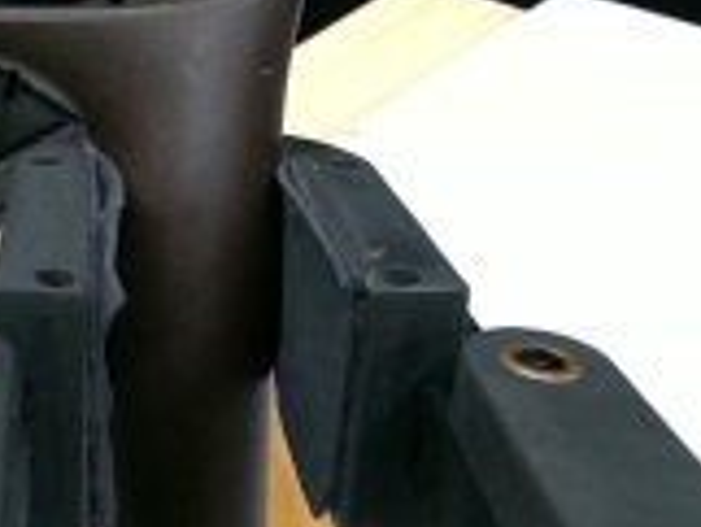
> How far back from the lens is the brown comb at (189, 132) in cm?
9.6cm
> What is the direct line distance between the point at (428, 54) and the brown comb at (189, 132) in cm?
49.2cm
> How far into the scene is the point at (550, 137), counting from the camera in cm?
48.2cm
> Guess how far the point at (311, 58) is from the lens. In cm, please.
56.6cm
